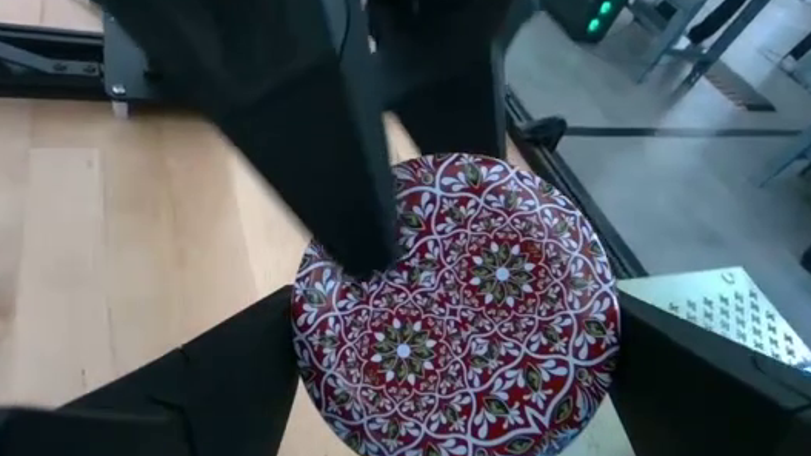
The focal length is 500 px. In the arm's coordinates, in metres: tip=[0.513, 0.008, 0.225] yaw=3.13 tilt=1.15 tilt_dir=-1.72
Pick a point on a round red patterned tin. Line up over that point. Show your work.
Round red patterned tin: at (456, 305)
Going straight down, the gripper lands at: (455, 308)
Error right in the picture ≈ -0.005 m
Error up in the picture ≈ -0.008 m
Picture right, in the arm's axes = (cos(yaw), sin(yaw)) = (cos(3.13), sin(3.13)) = (-1.000, 0.012)
Picture up, in the arm's axes = (-sin(yaw), cos(yaw)) = (-0.012, -1.000)
Move = error right × picture right + error up × picture up = -0.005 × (-1.000, 0.012) + (-0.008) × (-0.012, -1.000) = (0.005, 0.008) m
Goal = tip + move = (0.513, 0.008) + (0.005, 0.008) = (0.518, 0.016) m
Distance to move = √(0.005² + 0.008²) = 0.009 m
Lined up already (within 0.02 m)? 0.009 < 0.02, so yes
